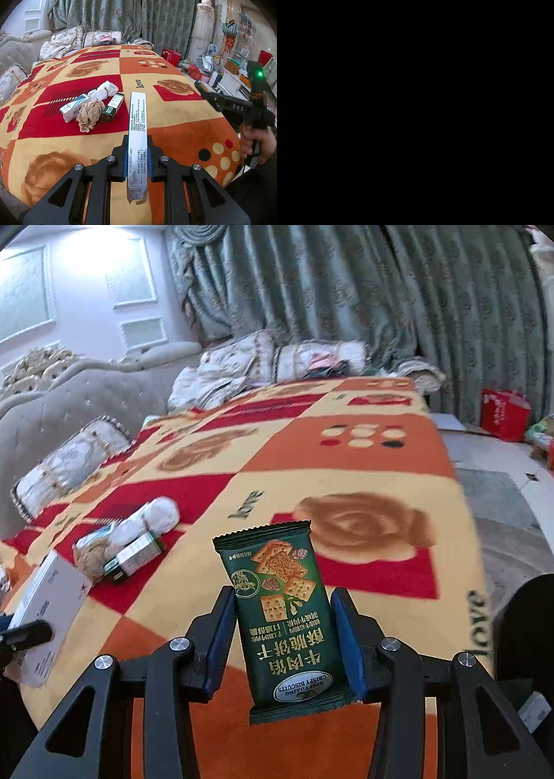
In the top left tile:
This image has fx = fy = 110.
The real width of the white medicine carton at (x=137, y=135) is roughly 1.8 cm.
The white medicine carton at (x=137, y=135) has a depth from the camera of 10.1 cm.
